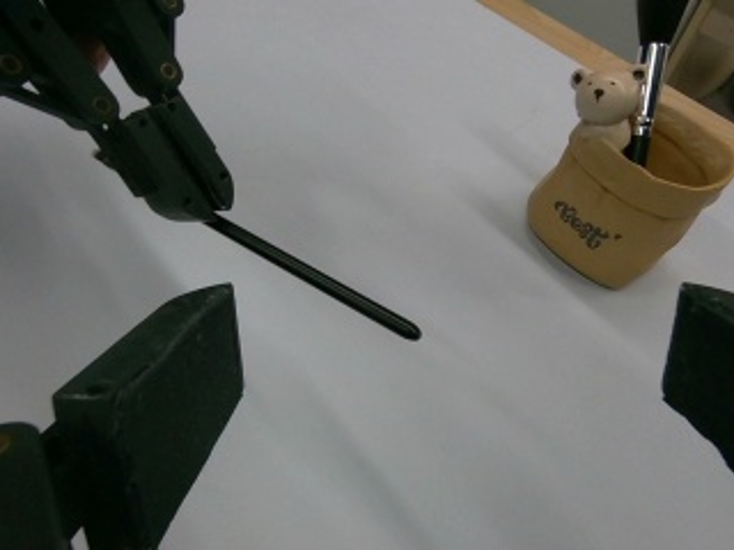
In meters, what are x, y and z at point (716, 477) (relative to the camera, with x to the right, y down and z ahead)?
(0.154, 0.090, 0.206)

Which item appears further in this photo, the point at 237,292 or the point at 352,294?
the point at 237,292

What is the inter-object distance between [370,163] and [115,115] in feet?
0.612

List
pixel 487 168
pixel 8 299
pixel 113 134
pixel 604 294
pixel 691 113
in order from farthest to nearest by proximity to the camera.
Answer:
pixel 691 113
pixel 487 168
pixel 604 294
pixel 8 299
pixel 113 134

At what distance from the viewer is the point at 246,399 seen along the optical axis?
0.716 ft

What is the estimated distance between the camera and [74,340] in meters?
0.232

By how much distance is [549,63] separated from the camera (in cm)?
43.1

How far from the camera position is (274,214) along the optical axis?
0.289 m

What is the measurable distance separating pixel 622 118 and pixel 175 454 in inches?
9.06

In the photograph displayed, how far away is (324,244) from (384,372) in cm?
8.4

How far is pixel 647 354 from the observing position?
24.5 cm

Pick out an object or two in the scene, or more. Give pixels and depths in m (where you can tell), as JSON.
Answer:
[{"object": "tan cup", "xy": [622, 211], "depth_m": 0.233}, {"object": "black-topped brush", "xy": [654, 79]}, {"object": "thin black stick", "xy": [313, 278], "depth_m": 0.169}]

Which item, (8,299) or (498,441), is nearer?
(498,441)

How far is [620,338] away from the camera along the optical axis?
0.250m

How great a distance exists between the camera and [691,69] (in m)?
1.385

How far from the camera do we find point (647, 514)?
0.196 metres

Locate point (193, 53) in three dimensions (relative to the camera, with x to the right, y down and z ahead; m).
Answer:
(-0.131, -0.168, 0.389)

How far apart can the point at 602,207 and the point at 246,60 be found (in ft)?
0.945
